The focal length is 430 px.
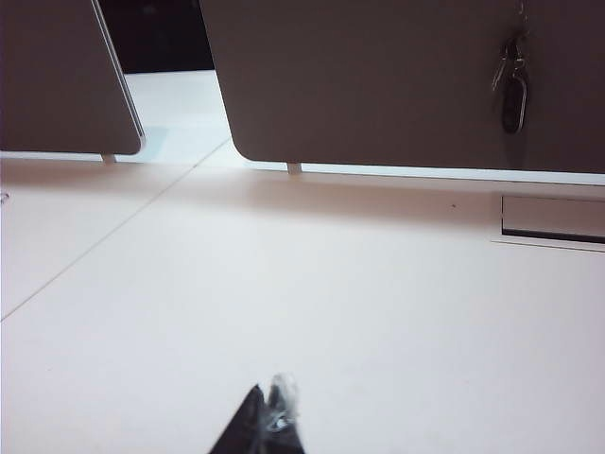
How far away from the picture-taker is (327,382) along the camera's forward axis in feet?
1.19

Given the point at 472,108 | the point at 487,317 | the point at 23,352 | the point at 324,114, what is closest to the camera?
the point at 487,317

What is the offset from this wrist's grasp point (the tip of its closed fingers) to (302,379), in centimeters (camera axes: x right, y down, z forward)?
(0.5, 9.5, 27.3)

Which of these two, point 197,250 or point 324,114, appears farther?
point 324,114

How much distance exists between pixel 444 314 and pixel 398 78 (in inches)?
12.57

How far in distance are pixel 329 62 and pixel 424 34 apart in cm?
12.9

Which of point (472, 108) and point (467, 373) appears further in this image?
point (472, 108)

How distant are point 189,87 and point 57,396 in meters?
1.10

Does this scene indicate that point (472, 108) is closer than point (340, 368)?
No

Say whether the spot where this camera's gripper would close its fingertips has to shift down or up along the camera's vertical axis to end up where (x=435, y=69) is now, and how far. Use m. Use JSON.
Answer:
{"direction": "up", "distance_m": 0.235}

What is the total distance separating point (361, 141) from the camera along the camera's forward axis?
2.088 feet

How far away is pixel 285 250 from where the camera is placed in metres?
0.53

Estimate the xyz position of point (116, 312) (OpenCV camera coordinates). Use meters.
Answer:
(-0.211, 0.096, 0.476)

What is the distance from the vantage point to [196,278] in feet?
1.67

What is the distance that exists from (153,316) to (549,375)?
1.240 ft

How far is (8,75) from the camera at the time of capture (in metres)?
0.80

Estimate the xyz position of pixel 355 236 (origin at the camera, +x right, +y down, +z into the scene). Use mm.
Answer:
(60, 14, 539)

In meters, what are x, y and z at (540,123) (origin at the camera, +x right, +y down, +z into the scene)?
(0.289, -0.127, 0.538)

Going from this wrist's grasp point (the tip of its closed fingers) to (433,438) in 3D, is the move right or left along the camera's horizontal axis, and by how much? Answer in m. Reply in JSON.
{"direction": "right", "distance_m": 0.099}

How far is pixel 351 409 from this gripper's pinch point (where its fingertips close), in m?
0.27

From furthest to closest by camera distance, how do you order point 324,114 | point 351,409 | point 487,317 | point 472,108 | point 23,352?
point 324,114 → point 472,108 → point 23,352 → point 487,317 → point 351,409

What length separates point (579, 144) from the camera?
0.54m

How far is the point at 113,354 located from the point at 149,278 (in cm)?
11.5

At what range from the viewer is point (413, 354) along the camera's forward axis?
1.233 feet

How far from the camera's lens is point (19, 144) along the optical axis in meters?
0.90

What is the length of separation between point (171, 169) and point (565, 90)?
62.8 centimetres

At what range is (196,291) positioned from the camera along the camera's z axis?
488 millimetres
